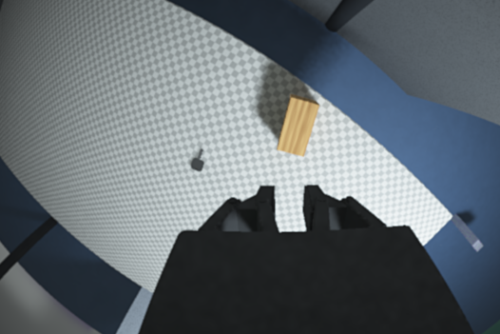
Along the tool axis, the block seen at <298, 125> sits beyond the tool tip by 22.9 cm.
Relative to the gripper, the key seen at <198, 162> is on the left.
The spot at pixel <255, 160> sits 30.2 cm from the gripper's fingertips.
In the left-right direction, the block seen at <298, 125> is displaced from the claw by 2.9 cm right.
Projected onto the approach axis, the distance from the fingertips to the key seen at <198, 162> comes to 28.8 cm.
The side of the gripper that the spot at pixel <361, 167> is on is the right.
